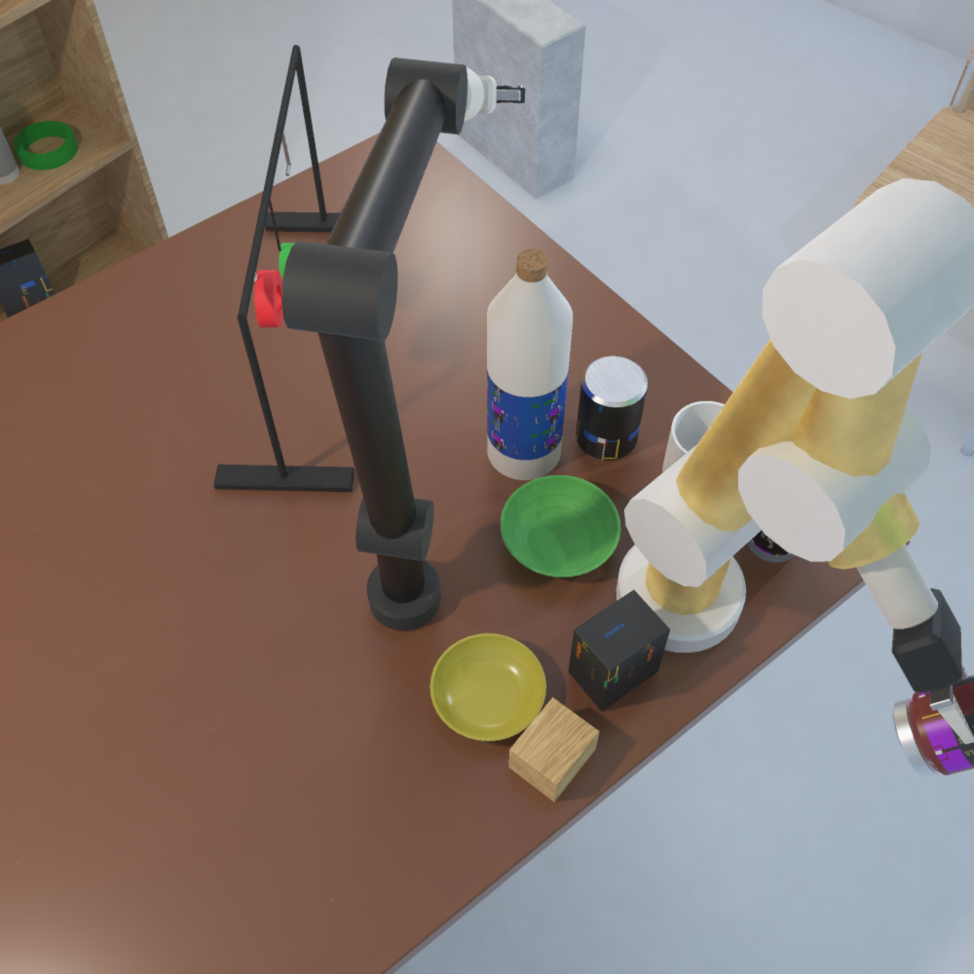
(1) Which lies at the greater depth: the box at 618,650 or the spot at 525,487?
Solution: the spot at 525,487
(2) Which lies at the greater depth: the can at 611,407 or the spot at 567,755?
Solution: the can at 611,407
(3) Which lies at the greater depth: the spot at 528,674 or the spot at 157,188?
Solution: the spot at 157,188
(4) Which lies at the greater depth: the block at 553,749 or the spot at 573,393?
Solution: the spot at 573,393
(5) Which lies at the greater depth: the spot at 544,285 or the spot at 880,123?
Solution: the spot at 880,123
